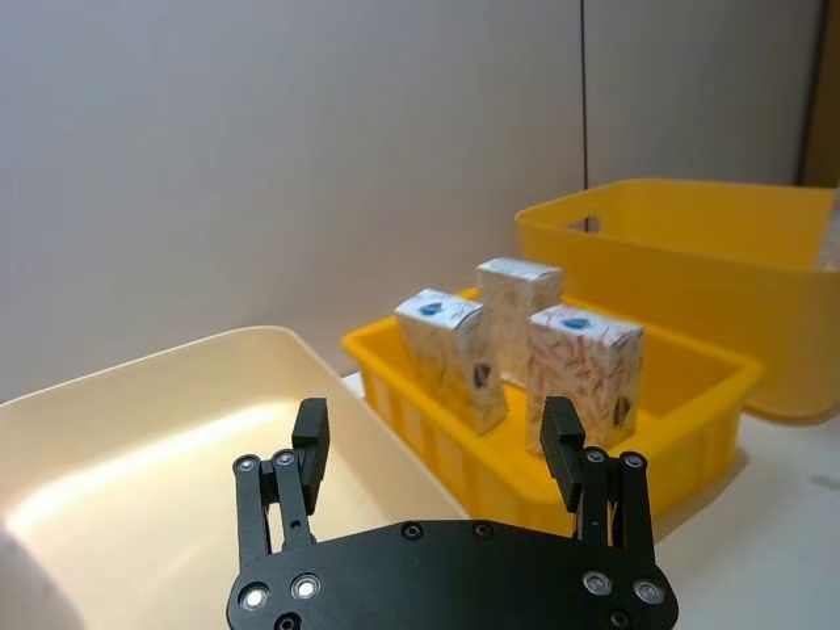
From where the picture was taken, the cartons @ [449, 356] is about 0.35 m away.
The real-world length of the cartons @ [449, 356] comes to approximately 0.11 m.
